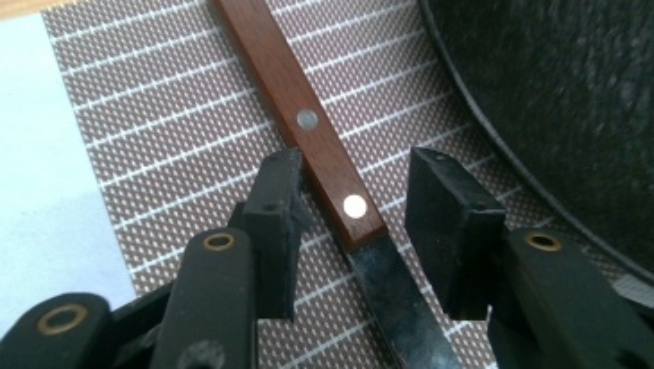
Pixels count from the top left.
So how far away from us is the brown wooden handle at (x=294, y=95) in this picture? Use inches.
It's about 4.4 in away.
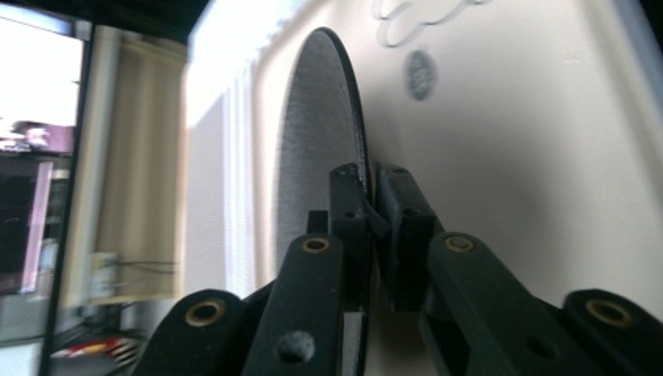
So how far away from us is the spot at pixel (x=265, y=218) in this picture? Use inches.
It's about 12.0 in away.
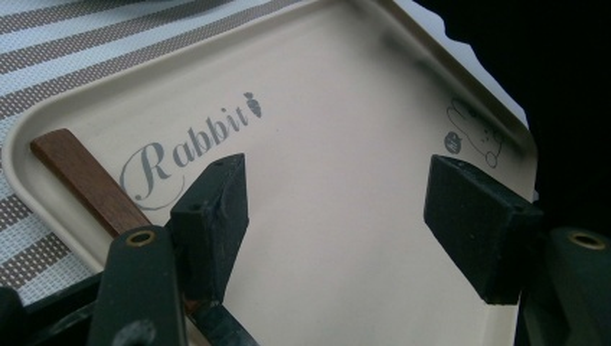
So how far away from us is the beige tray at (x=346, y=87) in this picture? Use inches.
It's about 10.2 in away.
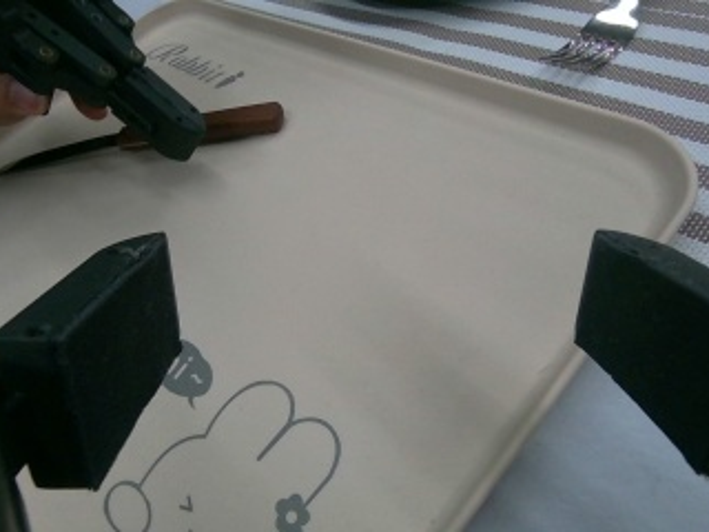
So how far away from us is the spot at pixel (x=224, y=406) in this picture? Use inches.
It's about 6.7 in away.
